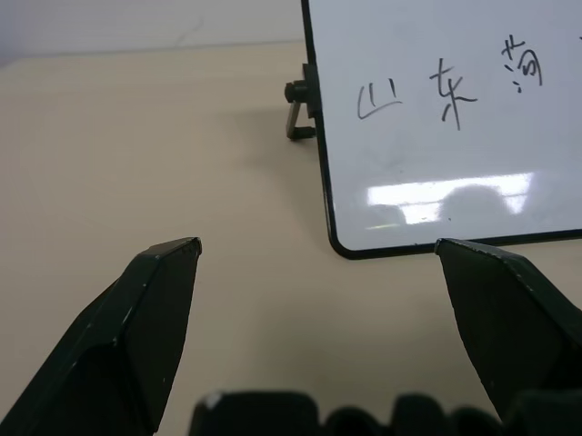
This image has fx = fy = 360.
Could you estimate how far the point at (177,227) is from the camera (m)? 0.252
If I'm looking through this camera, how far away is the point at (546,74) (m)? 0.234
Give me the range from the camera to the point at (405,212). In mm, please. 216
